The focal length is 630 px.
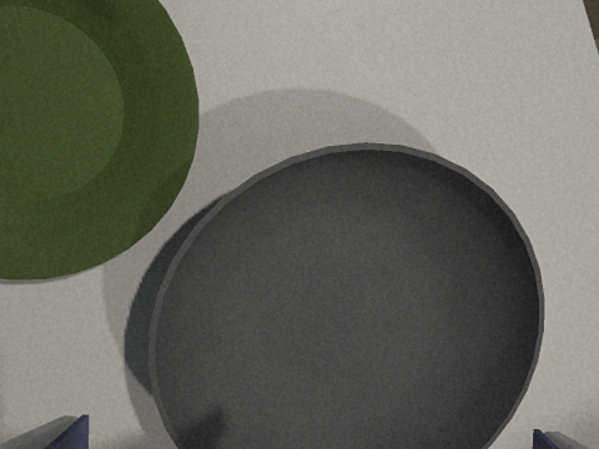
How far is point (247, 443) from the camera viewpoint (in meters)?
0.319

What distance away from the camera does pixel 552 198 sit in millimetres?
339

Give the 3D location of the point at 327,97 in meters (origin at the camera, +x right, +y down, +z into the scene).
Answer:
(0.014, -0.061, 0.304)

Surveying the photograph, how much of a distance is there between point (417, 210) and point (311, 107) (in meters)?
0.073

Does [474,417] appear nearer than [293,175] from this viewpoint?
No

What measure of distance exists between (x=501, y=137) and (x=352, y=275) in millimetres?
106

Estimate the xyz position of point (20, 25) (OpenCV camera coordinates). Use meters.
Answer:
(-0.117, -0.084, 0.269)

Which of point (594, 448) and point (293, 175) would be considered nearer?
point (293, 175)

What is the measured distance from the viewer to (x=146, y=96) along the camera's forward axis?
280mm

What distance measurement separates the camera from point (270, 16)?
11.40 inches

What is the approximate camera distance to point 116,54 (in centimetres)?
27.6

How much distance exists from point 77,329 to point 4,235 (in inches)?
2.33

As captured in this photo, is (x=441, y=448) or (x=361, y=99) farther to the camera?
(x=441, y=448)

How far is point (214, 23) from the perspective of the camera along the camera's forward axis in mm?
286

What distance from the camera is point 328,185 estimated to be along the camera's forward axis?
29.8 centimetres

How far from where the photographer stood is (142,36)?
0.270 m

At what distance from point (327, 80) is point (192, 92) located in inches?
2.63
